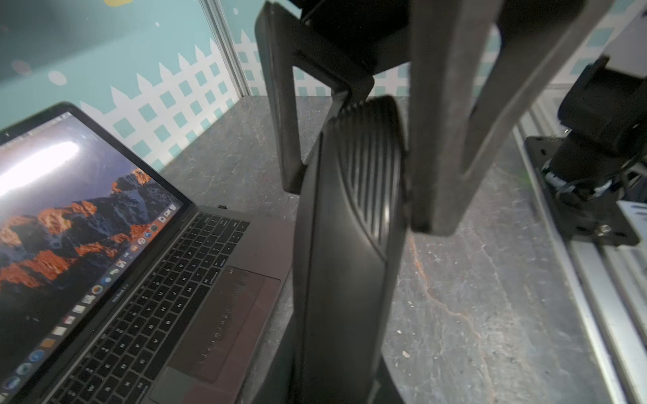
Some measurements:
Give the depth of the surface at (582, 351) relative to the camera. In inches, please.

8.1 inches

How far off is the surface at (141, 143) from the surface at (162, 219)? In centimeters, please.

26.0 centimeters

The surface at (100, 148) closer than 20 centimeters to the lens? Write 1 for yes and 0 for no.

0

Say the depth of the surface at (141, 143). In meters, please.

0.504 meters

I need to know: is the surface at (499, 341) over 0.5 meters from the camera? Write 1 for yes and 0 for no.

0

